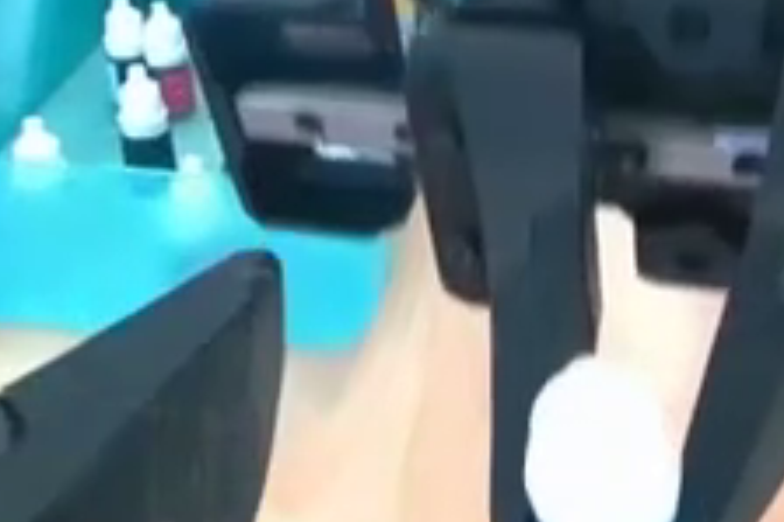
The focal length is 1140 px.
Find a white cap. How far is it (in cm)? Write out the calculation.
Position in the image: (603, 467)
Endpoints: (526, 462), (680, 462)
Apparent size = 680 - 526 = 154 px
Physical size: about 1.9 cm
Depth = focal length * physical size / apparent size = 1140 * 1.9 / 154 = 14.1 cm
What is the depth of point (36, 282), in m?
0.353
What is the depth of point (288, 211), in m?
0.233
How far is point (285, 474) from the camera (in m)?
0.313
